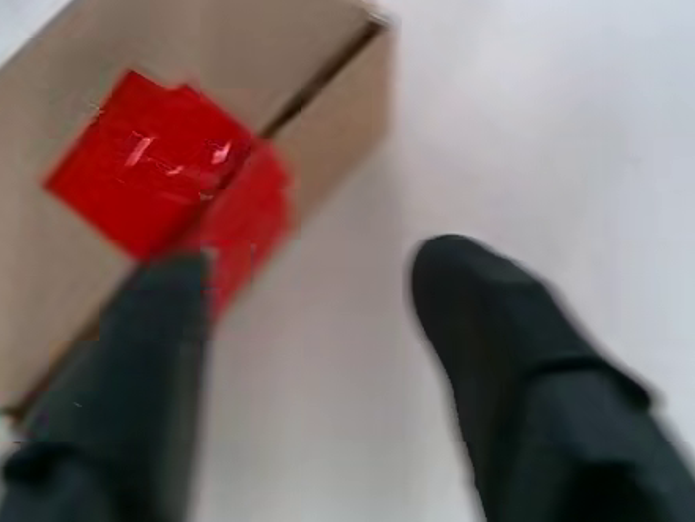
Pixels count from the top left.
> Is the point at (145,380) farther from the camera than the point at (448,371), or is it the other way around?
the point at (448,371)
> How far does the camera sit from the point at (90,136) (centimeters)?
13.8 cm
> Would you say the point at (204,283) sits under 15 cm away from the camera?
yes
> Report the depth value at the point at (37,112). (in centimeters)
14.2 cm
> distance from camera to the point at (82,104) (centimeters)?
14.1 cm
